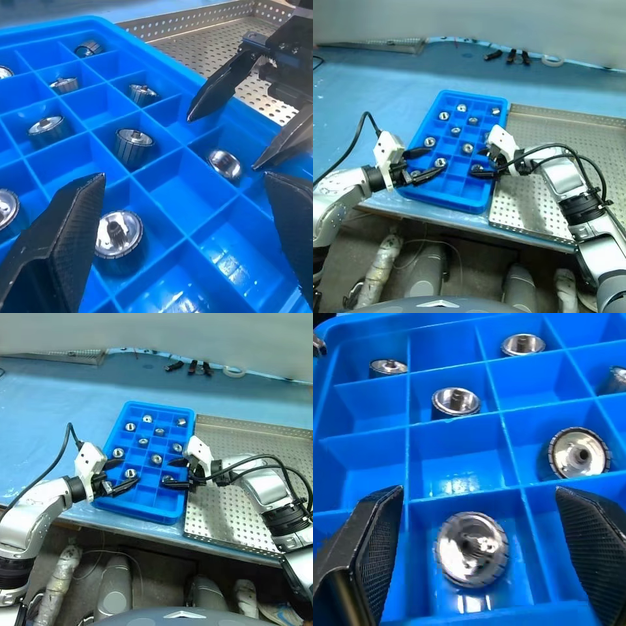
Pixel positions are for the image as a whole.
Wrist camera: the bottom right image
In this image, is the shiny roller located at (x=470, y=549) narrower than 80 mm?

yep

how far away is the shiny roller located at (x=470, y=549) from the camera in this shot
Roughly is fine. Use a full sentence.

By my estimate, the shiny roller located at (x=470, y=549) is 119 mm from the camera.

